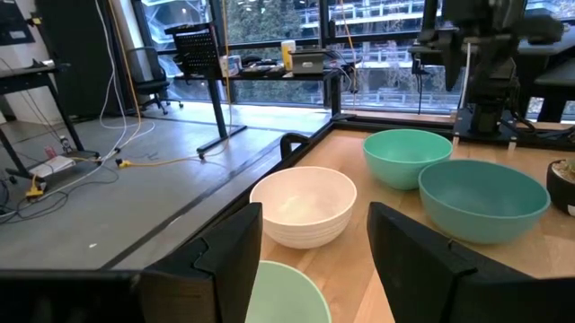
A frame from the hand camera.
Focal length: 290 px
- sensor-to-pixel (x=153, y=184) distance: 8.2 ft
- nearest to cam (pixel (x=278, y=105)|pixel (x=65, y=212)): Pixel (x=65, y=212)
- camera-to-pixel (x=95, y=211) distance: 7.2 ft
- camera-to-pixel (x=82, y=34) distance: 12.3 ft
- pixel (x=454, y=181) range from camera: 1.5 ft
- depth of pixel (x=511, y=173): 1.3 ft
